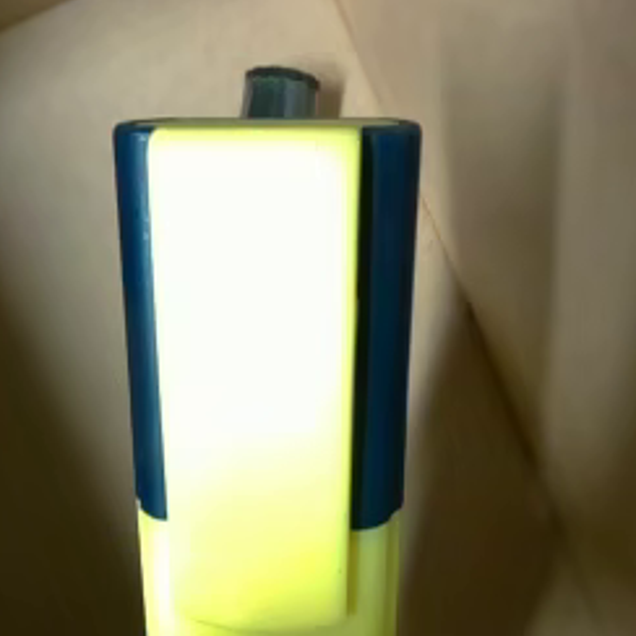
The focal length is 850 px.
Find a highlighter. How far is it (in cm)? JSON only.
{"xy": [264, 194], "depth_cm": 6.1}
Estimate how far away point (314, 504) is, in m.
0.069
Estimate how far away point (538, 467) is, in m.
0.172
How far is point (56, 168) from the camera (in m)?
0.163
